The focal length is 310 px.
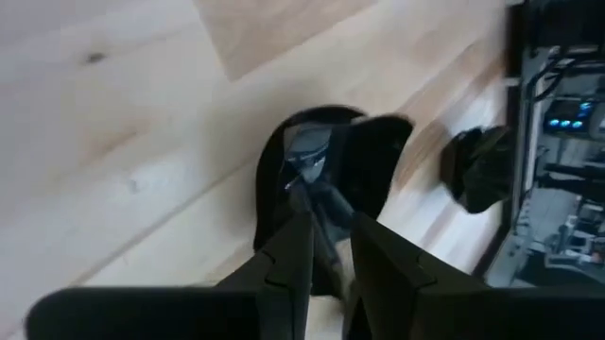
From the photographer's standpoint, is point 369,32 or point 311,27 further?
point 369,32

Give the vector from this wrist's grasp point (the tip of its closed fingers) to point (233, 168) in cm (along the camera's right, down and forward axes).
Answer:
(-4.9, -2.0, 6.7)

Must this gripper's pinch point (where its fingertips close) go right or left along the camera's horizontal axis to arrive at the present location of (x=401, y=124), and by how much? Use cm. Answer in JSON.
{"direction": "right", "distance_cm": 4.4}

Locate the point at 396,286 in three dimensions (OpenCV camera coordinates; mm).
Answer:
(21, 25, 67)

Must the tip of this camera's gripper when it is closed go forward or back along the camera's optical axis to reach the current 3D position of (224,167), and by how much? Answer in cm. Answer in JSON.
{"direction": "forward", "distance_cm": 6.3}

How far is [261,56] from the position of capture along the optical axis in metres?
0.173

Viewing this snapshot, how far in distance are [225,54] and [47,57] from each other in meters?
0.074

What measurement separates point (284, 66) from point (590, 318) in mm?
174

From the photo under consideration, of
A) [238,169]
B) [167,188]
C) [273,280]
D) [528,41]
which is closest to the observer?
[273,280]

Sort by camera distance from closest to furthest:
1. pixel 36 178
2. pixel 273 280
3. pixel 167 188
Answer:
1. pixel 273 280
2. pixel 36 178
3. pixel 167 188

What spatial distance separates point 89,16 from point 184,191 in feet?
0.278

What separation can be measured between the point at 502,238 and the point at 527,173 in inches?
5.14

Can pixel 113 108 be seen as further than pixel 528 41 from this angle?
No

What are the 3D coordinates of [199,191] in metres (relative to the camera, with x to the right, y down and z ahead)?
(-0.055, 0.011, 0.165)

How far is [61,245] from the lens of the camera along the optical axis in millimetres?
130

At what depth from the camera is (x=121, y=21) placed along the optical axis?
127mm

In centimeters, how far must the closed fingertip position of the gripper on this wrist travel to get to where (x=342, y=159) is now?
7.2

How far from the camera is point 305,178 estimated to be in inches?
6.32

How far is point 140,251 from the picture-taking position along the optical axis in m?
0.152

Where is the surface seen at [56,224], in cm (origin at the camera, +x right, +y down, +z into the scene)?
(-10.3, 2.2, 12.7)

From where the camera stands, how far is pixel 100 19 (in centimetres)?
12.3

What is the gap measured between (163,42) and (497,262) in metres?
0.629

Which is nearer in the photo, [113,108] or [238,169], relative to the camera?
[113,108]

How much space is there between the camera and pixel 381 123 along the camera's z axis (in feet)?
0.553

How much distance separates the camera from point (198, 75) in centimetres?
15.2

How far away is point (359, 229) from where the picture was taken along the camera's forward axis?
0.302 ft
